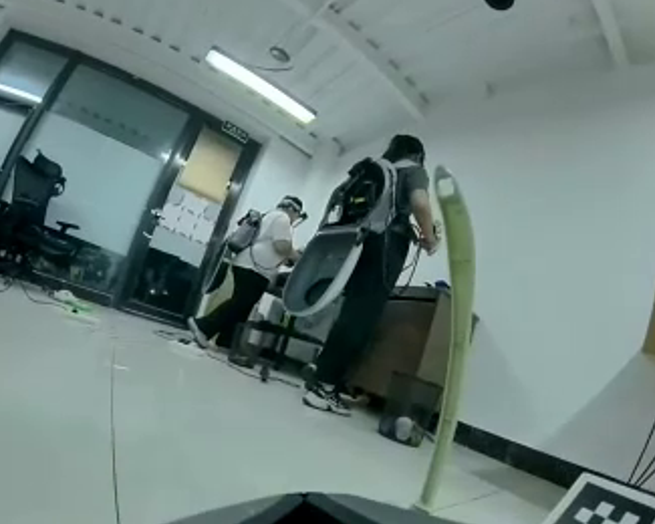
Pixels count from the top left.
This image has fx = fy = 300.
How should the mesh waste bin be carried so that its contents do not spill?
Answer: Upright, held by its rim
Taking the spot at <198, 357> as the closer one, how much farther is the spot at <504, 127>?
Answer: about 75 cm
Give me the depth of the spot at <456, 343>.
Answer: about 25 cm
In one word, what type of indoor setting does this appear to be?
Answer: Office
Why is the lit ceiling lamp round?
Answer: It is not round; it is a long, straight strip.
